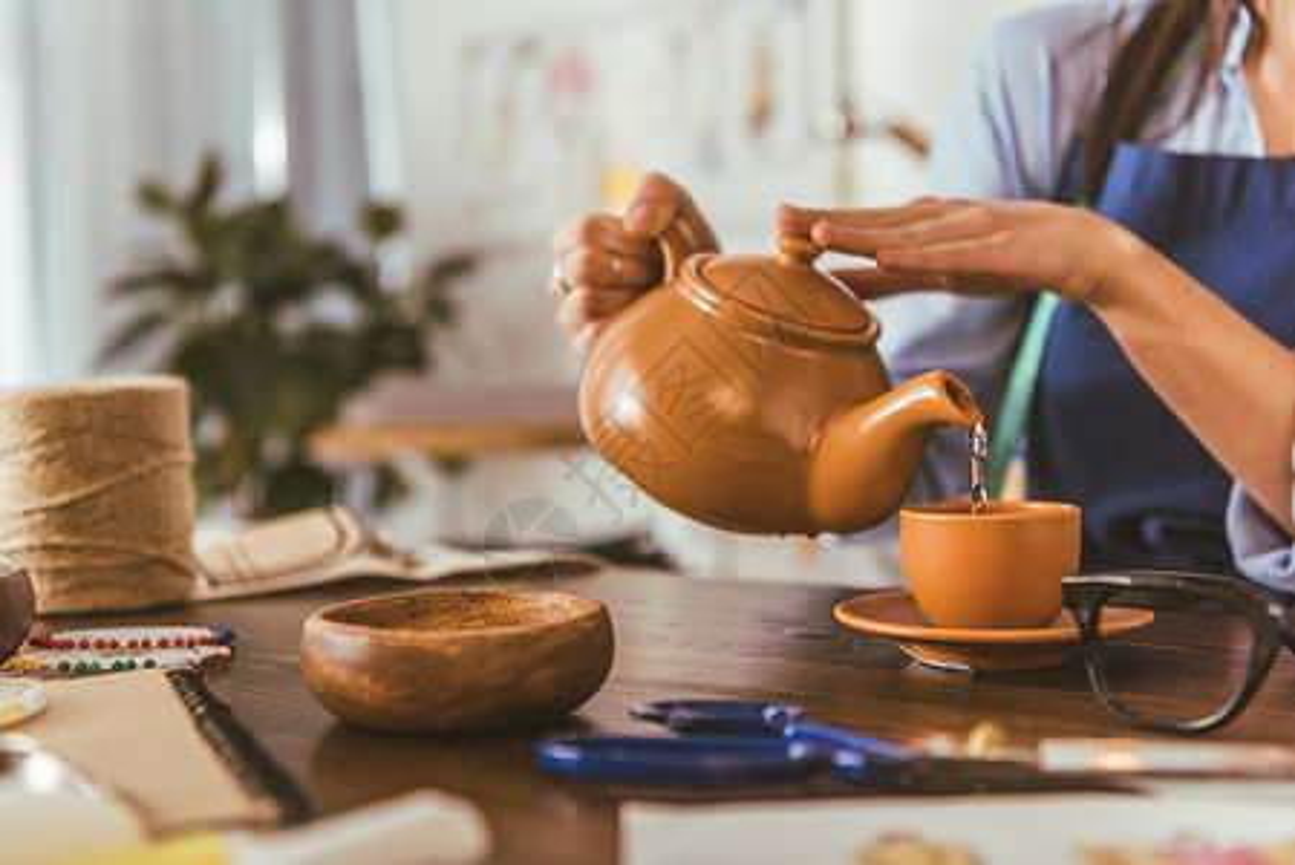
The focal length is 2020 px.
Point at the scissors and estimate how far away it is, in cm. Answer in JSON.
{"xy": [734, 748], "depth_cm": 77.5}
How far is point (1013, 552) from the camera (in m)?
0.93
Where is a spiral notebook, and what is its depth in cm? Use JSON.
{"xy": [165, 751], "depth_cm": 79.6}
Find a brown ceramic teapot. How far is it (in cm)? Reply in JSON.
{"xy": [759, 396], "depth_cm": 99.1}
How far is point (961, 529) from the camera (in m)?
0.93
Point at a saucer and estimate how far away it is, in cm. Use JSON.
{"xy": [976, 641], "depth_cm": 91.5}
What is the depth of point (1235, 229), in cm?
133.6
